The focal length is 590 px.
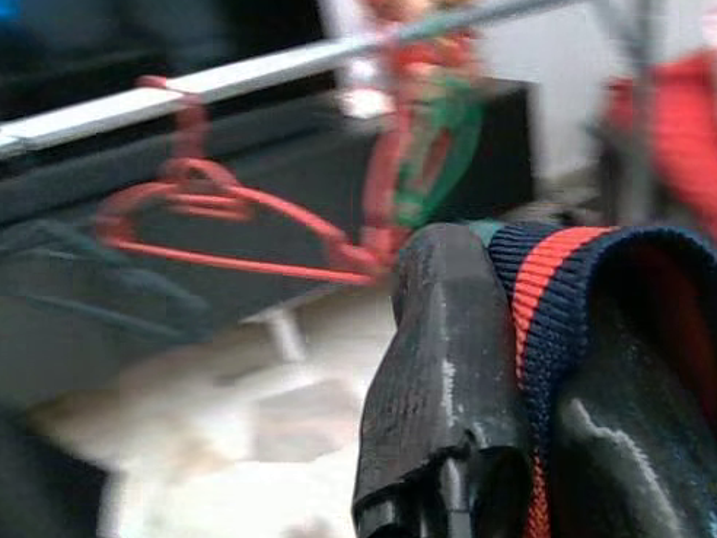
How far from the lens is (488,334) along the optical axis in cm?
6.1

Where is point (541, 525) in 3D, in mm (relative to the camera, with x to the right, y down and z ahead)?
(18, 26, 58)

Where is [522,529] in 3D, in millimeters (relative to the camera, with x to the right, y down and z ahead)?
(16, 26, 58)

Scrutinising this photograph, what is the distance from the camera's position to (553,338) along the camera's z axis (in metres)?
0.058

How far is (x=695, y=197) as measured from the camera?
93.7cm

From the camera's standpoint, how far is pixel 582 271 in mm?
59

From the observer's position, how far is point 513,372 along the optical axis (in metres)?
0.059

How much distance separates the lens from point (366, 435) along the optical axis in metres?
0.062

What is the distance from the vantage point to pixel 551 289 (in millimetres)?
61

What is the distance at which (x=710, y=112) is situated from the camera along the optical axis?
91.7 cm

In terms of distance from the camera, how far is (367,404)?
0.065 meters
